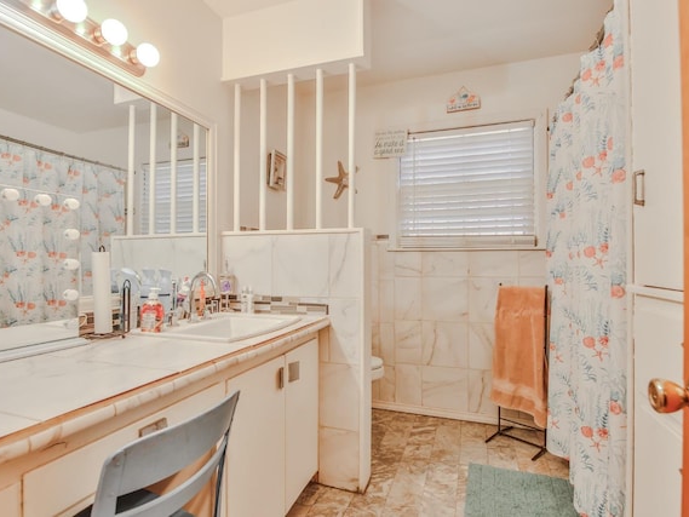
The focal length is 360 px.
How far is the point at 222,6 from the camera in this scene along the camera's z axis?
6.27ft

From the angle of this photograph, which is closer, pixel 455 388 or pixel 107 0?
pixel 107 0

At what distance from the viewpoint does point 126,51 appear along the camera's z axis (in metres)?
1.40

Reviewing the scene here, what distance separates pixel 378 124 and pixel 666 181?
2187 mm

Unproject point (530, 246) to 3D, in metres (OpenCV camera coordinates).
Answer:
(1.24, -0.08, 2.42)

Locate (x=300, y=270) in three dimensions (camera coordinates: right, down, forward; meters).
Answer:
(-0.22, 0.06, 1.82)

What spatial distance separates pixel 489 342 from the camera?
2486 mm

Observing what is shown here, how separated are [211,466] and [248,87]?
199 cm

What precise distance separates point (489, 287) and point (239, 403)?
190 centimetres

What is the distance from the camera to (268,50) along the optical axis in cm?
194

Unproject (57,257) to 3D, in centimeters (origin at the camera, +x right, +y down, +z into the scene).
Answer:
(-95, 0, 117)

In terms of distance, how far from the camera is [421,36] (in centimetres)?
221

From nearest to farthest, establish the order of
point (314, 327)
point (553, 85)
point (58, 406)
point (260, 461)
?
point (58, 406) < point (260, 461) < point (314, 327) < point (553, 85)

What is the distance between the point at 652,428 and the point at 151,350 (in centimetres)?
138

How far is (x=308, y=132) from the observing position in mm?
2973

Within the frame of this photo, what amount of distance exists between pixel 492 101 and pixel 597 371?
76.1 inches

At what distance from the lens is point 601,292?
4.30 ft

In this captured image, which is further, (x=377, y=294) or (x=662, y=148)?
(x=377, y=294)

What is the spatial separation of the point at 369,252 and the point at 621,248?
979 mm

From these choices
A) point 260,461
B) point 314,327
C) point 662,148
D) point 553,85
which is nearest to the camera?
point 662,148

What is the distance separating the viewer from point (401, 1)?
191cm

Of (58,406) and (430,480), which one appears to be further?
(430,480)

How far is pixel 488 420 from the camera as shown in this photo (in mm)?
2480
